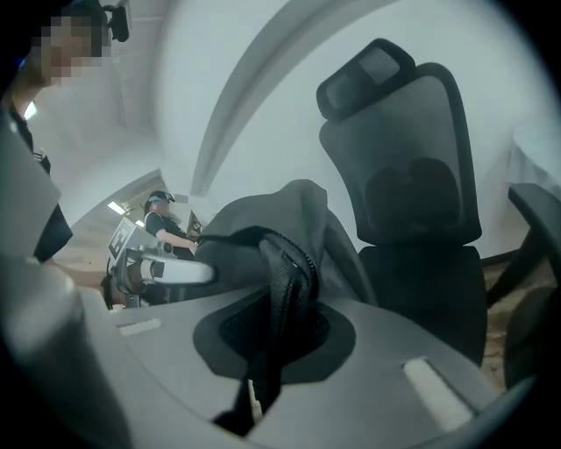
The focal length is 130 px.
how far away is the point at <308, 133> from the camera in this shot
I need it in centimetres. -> 56.5cm
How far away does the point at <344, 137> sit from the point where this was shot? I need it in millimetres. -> 427mm
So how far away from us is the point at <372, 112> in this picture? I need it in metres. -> 0.315m
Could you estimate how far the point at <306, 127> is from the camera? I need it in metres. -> 0.552m
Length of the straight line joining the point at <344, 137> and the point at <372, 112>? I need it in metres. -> 0.137m
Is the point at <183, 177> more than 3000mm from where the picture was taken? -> no
